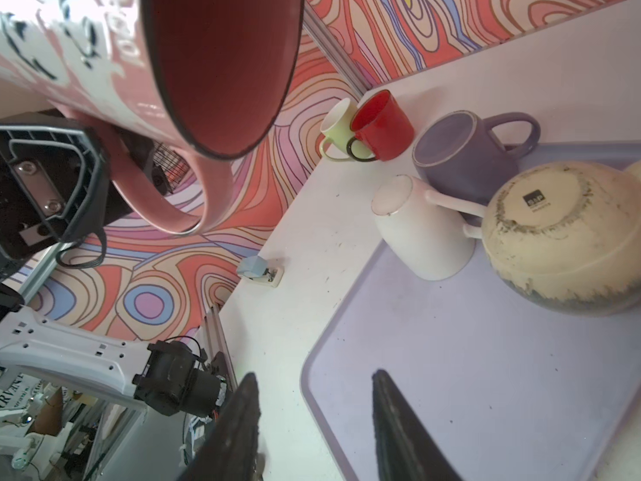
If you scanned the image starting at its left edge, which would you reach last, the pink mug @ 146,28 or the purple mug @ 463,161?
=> the purple mug
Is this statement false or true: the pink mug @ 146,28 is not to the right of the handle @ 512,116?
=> true
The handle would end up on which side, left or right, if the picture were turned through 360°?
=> right
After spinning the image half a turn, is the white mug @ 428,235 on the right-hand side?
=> no
